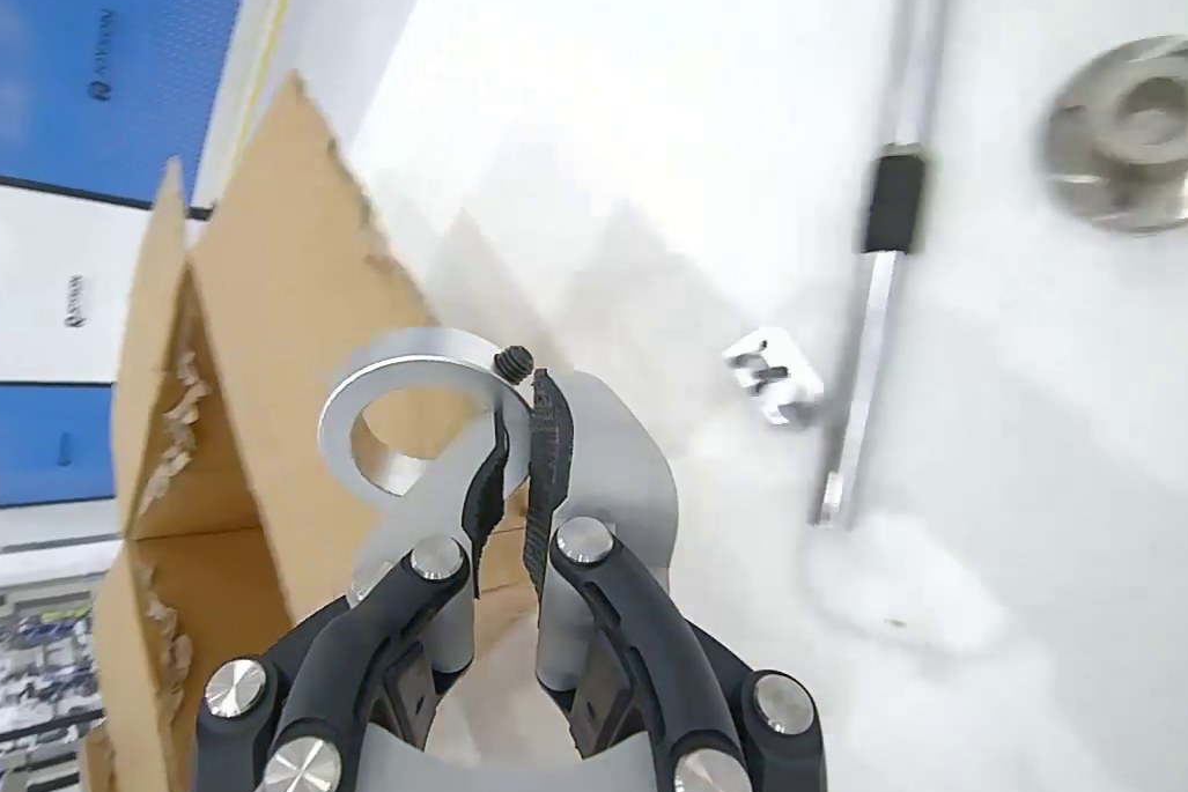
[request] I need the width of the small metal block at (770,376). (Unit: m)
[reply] 0.026 metres wide.
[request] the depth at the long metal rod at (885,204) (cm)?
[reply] Roughly 18.2 centimetres from the viewpoint.
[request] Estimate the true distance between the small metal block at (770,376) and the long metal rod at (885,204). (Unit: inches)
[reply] Best guess: 3.0 inches.
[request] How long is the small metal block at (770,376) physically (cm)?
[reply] Approximately 4.5 centimetres.
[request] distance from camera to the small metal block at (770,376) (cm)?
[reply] Approximately 22.8 centimetres.
